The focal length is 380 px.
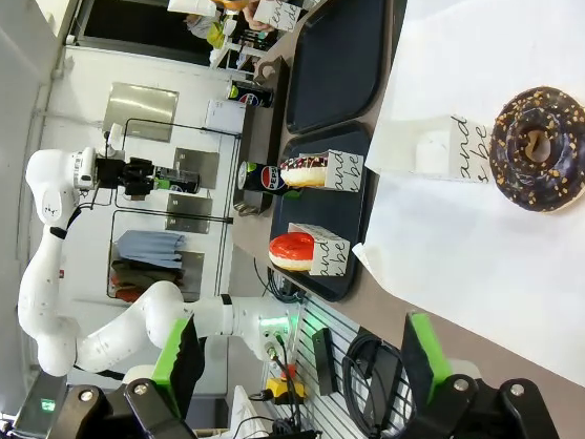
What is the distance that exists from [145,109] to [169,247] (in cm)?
138.8

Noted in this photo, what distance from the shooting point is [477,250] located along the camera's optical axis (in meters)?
0.308

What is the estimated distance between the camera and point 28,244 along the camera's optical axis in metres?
3.060

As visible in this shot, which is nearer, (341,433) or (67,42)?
(341,433)

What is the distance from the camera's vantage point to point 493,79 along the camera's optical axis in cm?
30.7

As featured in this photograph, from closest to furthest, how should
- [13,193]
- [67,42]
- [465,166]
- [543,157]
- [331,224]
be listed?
[543,157]
[465,166]
[331,224]
[13,193]
[67,42]

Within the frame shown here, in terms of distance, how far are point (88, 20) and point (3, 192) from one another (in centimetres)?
214.4

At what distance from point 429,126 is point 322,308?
2.057ft

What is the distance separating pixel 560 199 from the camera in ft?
0.664

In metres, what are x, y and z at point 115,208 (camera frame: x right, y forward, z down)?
(-1.710, 3.395, -0.104)

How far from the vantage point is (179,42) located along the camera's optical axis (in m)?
3.721

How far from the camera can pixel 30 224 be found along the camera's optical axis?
3060 millimetres

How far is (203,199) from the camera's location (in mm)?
3677

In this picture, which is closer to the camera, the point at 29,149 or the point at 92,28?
the point at 29,149

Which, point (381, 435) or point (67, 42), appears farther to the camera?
point (67, 42)

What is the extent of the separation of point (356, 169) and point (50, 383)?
3.760 metres

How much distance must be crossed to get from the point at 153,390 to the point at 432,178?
0.335 meters

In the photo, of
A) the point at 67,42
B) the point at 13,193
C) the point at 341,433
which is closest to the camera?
the point at 341,433

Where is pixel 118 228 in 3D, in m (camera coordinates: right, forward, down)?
(-1.685, 3.417, 0.089)

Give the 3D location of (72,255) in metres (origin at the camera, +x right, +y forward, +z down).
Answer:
(-2.159, 3.304, 0.360)

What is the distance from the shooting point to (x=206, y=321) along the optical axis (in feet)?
3.766

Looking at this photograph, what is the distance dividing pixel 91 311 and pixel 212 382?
55.73 inches

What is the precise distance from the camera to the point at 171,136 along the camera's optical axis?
3581mm
